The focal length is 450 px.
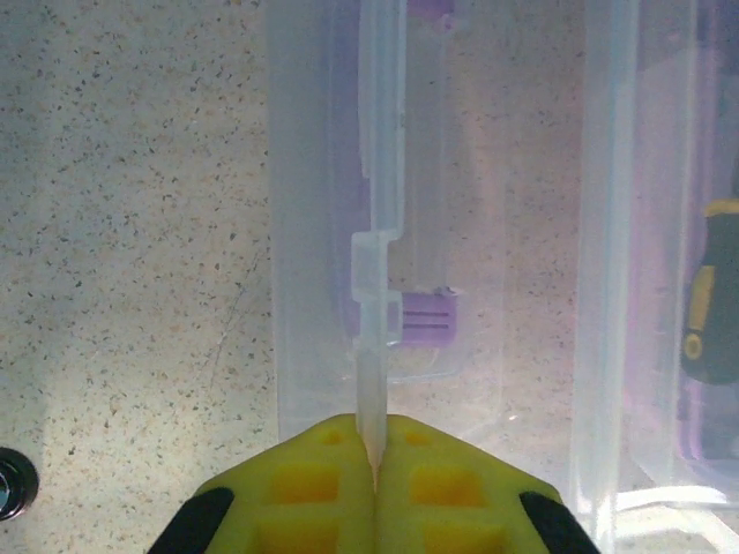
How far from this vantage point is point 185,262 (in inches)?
9.77

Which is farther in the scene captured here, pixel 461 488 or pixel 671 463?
pixel 671 463

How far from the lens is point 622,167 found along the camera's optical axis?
0.791 feet

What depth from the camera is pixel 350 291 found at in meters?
0.249

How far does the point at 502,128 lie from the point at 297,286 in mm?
141

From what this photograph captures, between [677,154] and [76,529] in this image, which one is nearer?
[677,154]

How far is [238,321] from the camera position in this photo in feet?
0.824

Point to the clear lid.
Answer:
(372,289)

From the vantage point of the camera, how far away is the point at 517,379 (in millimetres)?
253

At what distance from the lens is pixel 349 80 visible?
24.0 centimetres

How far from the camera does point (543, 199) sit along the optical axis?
0.245 metres

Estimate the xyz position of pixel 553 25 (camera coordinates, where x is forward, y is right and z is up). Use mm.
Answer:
(237, 98, 133)

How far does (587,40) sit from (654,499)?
0.258 metres

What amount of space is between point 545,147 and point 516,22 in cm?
6.7

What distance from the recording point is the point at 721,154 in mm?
237

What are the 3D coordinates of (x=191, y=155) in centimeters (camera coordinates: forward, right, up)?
(24.3, -9.7, 6.6)

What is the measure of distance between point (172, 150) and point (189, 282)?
0.237 ft

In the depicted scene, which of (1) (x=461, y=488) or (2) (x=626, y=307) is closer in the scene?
(1) (x=461, y=488)
